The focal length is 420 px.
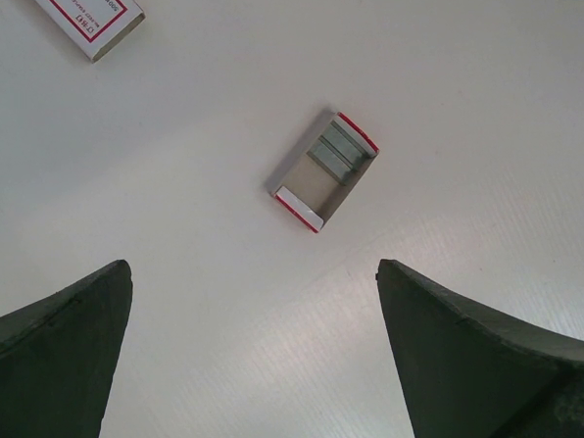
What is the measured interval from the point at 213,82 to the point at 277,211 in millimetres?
87

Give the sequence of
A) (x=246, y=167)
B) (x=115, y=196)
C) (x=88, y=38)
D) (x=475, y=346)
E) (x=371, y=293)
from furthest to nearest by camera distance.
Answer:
(x=371, y=293) > (x=246, y=167) > (x=115, y=196) > (x=88, y=38) > (x=475, y=346)

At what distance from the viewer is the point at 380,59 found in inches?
11.12

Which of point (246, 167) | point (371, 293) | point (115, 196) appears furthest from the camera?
point (371, 293)

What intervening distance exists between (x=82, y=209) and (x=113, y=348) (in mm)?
131

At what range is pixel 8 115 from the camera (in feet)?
0.702

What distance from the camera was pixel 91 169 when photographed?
0.230m

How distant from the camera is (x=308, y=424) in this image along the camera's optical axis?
11.38 inches

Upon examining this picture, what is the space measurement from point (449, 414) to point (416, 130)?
22.9 cm

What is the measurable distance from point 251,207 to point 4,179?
0.139 metres

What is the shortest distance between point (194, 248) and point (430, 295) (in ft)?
0.563

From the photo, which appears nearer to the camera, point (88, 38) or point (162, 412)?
point (88, 38)

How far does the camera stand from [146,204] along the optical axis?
242mm

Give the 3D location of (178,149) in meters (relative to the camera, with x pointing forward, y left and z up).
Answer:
(0.245, 0.067, 0.041)

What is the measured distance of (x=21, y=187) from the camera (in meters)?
0.219

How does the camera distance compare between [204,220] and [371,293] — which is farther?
[371,293]

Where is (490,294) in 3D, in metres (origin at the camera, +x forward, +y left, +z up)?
(0.329, -0.149, -0.057)

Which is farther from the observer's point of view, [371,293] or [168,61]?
[371,293]

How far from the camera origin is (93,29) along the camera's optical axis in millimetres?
213

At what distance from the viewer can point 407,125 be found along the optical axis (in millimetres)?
293

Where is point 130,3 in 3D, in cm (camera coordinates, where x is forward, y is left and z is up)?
(21.6, 8.5, 11.4)

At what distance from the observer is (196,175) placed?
25.0 cm

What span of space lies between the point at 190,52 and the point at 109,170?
8.3 cm
